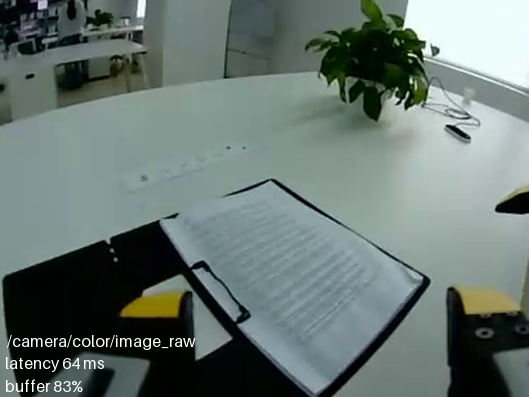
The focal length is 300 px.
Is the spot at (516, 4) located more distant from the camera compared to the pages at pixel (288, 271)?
Yes
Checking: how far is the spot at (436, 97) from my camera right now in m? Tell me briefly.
1.33 m, roughly.
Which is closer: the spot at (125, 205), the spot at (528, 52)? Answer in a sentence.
That would be the spot at (125, 205).
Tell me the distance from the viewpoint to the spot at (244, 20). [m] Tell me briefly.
Roughly 3.09 m.
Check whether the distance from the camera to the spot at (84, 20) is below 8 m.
Yes
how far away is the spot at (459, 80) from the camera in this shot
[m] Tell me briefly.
1.83 m, roughly.
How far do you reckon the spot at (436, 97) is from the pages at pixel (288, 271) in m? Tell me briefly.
Close to 1.46 m.
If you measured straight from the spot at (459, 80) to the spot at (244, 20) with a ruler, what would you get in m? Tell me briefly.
Around 2.53 m, point to point.
